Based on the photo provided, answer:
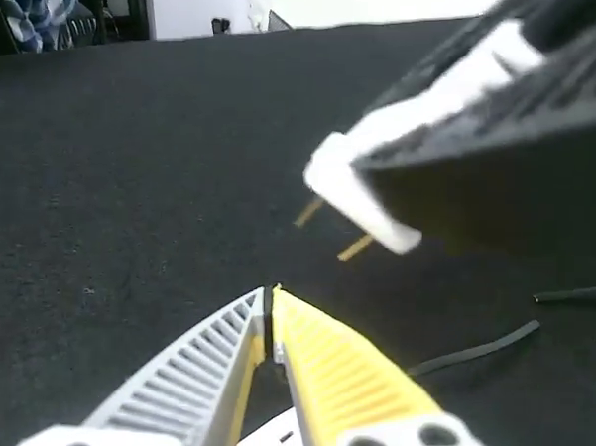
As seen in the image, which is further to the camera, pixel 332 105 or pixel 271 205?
pixel 332 105

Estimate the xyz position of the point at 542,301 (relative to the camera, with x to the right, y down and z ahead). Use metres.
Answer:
(0.142, 0.046, 0.264)

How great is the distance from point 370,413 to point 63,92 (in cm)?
34.4

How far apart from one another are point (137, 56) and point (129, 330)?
266mm

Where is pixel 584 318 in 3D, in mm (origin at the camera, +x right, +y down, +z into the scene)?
(163, 54, 259)

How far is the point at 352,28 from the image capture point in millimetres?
490

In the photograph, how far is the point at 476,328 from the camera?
0.244 meters

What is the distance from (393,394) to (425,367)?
0.150m

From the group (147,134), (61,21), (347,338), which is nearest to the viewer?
(347,338)

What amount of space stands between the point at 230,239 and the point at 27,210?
116 millimetres

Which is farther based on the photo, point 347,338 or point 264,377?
point 264,377

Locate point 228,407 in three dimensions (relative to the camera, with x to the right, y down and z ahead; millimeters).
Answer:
(-14, 37, 91)

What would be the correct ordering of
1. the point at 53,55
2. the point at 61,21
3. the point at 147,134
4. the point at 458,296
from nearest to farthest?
the point at 458,296, the point at 147,134, the point at 53,55, the point at 61,21

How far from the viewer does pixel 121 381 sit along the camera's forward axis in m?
0.199

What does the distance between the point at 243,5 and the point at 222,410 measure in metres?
1.607

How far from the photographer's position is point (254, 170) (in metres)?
0.307

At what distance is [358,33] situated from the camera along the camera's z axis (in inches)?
19.04

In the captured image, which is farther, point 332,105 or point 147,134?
point 332,105

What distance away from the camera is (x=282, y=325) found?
0.117m

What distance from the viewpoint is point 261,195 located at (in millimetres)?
291

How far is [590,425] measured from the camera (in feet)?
0.707

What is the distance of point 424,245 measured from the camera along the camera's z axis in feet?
0.921
